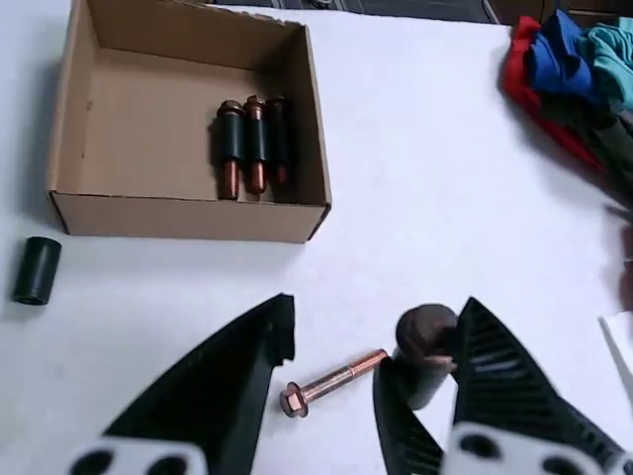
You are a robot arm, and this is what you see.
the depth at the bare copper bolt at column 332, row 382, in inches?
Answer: 11 inches or so.
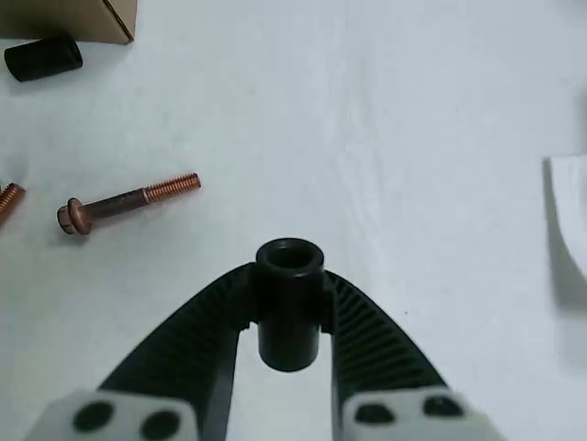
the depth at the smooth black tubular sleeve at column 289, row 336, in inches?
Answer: 5 inches or so.
